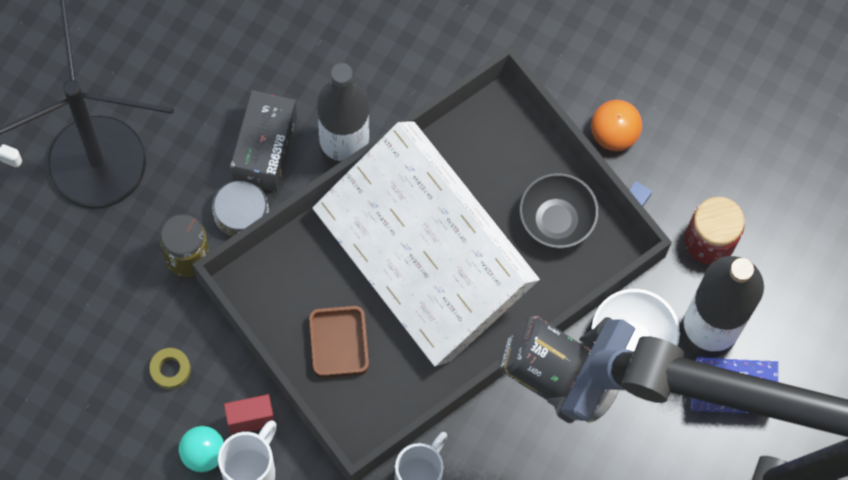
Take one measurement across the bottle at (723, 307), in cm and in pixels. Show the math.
Actual size ≈ 8.6 cm
Endpoints: (695, 293), (748, 320)
Apparent size = √((748 - 695)² + (320 - 293)²) = 59 px
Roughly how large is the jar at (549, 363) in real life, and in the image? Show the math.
Actual size ≈ 10.7 cm
Endpoints: (509, 338), (575, 379)
Apparent size = √((575 - 509)² + (379 - 338)²) = 78 px
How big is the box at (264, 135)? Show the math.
Actual size ≈ 13.9 cm
Endpoints: (252, 181), (276, 95)
Apparent size = √((276 - 252)² + (181 - 95)²) = 89 px
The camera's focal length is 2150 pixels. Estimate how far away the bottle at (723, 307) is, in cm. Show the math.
Distance = focal length × actual size / apparent size = 2150 × 8.6 / 59 = 313.4 cm
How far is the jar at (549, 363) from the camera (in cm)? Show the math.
Distance = focal length × actual size / apparent size = 2150 × 10.7 / 78 = 294.9 cm
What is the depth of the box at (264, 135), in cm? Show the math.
Distance = focal length × actual size / apparent size = 2150 × 13.9 / 89 = 335.8 cm
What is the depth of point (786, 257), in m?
3.32
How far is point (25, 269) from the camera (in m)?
3.28
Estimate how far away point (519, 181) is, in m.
3.34
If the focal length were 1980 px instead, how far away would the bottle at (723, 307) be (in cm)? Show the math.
Distance = focal length × actual size / apparent size = 1980 × 8.6 / 59 = 288.6 cm
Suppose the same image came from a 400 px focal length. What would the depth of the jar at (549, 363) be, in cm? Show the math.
Distance = focal length × actual size / apparent size = 400 × 10.7 / 78 = 54.9 cm
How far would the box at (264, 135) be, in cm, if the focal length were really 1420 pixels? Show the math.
Distance = focal length × actual size / apparent size = 1420 × 13.9 / 89 = 221.8 cm
